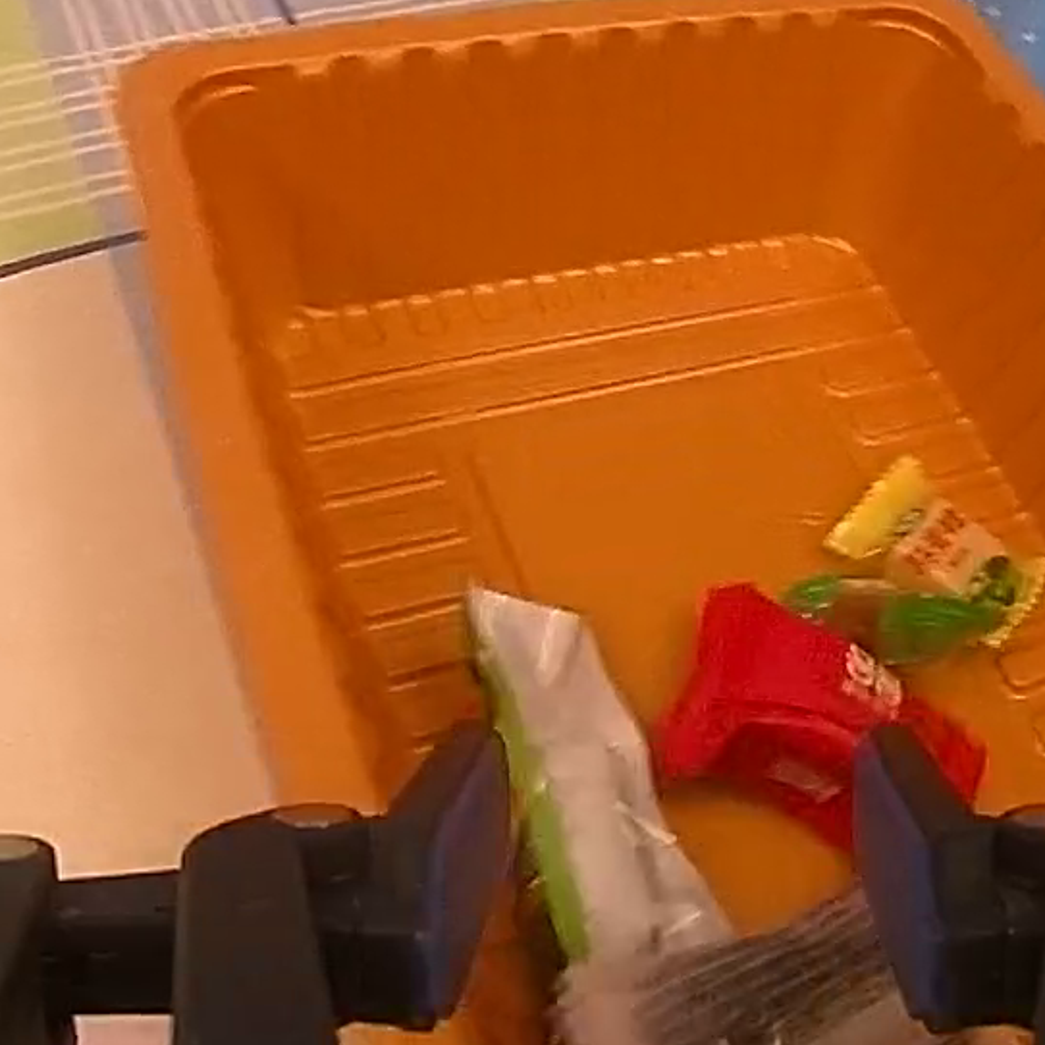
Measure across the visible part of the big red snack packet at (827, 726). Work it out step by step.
Physical size ≈ 3.6 cm
Endpoints: (793, 813), (859, 646)
Apparent size = √((859 − 793)² + (813 − 646)²) = 180 px
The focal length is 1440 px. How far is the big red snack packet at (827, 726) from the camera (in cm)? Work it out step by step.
Distance from the camera = focal length × physical size / apparent size = 1440 × 3.6 / 180 = 28.8 cm
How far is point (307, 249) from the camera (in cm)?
32.8
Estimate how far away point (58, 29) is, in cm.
38.8
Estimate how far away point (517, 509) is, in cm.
31.8
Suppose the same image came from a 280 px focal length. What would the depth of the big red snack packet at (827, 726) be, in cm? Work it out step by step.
Distance from the camera = focal length × physical size / apparent size = 280 × 3.6 / 180 = 5.6 cm
